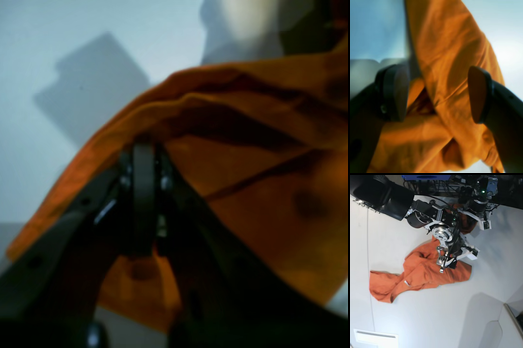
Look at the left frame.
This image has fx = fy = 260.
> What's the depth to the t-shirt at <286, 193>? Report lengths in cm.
13.1 cm.
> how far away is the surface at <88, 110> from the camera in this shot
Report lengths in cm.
10.6 cm.
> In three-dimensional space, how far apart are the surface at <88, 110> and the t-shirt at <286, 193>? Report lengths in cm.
9.8 cm.
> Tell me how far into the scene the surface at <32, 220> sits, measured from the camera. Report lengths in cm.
10.2 cm.
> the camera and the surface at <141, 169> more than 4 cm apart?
Yep.
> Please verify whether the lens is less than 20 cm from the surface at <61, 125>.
Yep.
